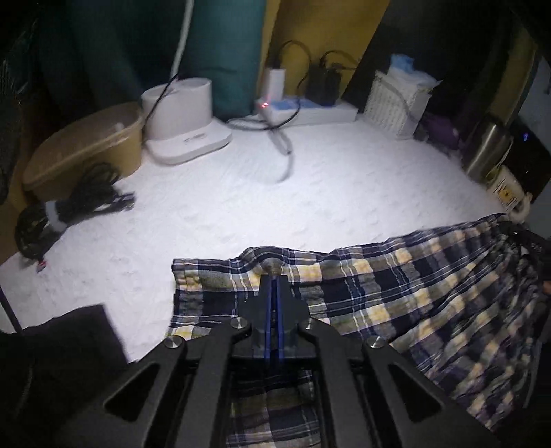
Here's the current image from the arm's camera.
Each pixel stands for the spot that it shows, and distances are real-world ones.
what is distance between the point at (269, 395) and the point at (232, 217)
about 0.141 metres
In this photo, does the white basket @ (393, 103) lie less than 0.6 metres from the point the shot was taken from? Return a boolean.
true
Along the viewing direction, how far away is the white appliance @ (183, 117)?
about 0.216 metres
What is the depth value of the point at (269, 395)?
about 0.098 metres
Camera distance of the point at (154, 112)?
about 0.190 metres
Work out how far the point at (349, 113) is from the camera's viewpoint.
about 0.337 metres
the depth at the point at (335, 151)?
about 0.272 metres
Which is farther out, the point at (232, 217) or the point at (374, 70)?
the point at (374, 70)
